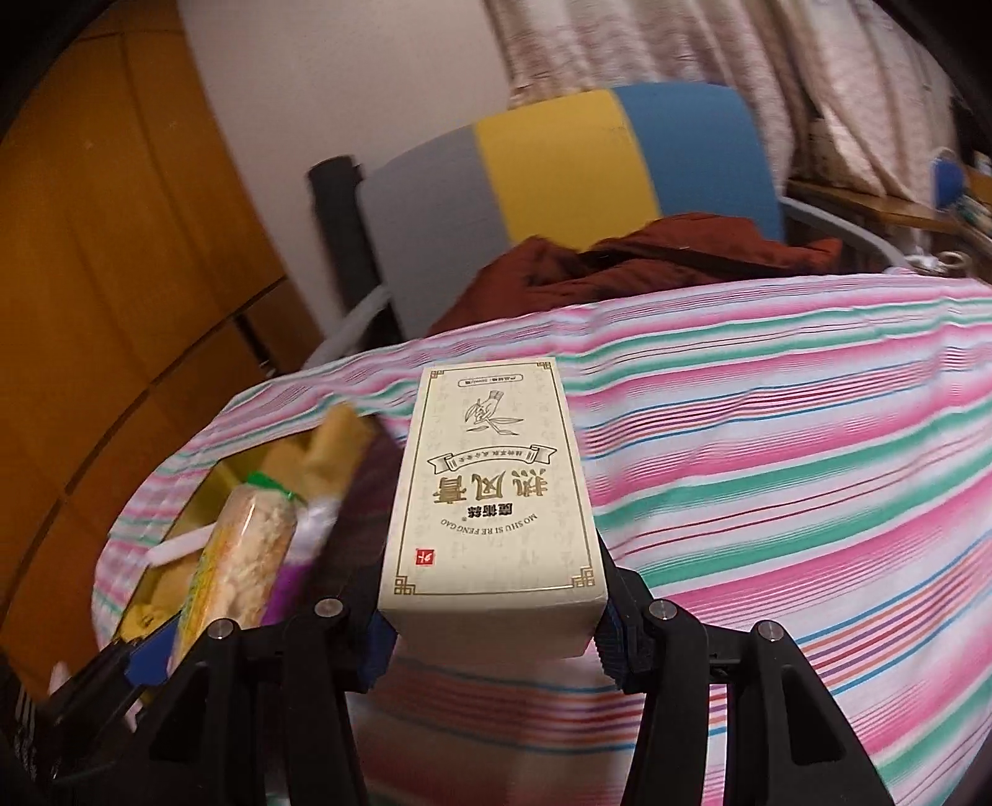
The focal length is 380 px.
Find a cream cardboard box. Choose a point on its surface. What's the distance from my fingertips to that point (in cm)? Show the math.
Where the fingertips would meet: at (496, 539), depth ≈ 12.9 cm
Cream cardboard box: at (494, 563), depth ≈ 8.4 cm
Forward = object depth - fingertip depth = 8.4 - 12.9 = -4.5 cm
Right of the fingertips ≈ -0.1 cm
Down from the fingertips ≈ -0.7 cm
Total distance = √(forward² + right² + down²) = √((-4.5)² + (-0.1)² + (-0.7)²) = 4.6 cm
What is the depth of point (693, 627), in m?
0.069
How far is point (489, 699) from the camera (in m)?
0.142
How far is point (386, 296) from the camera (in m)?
0.971
